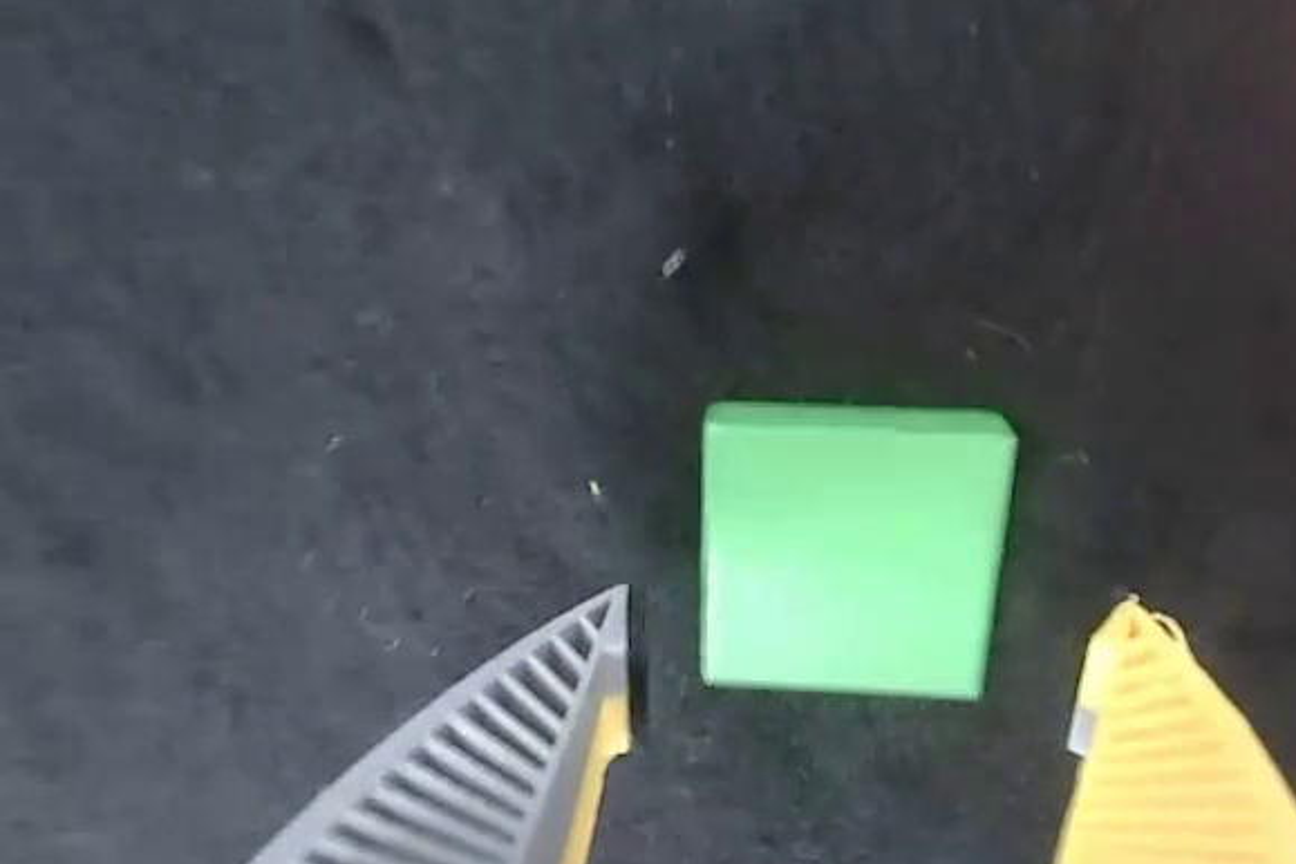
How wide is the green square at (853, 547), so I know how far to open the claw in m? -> 0.036 metres
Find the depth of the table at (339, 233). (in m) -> 0.124 metres
